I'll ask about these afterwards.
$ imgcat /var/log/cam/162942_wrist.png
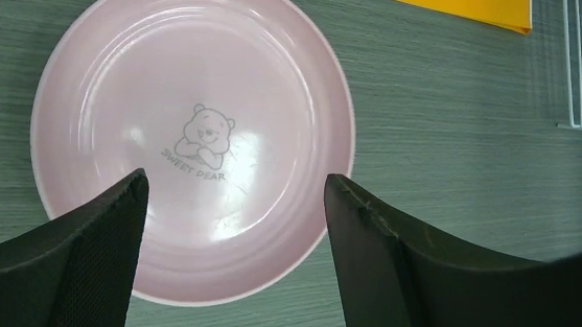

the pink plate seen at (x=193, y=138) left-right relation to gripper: left
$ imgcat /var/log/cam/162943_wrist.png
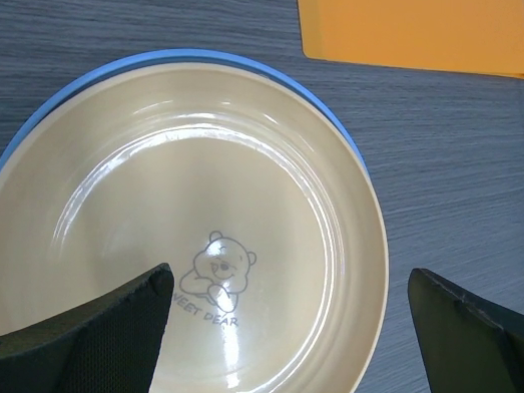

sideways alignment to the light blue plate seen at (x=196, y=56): 4 cm left
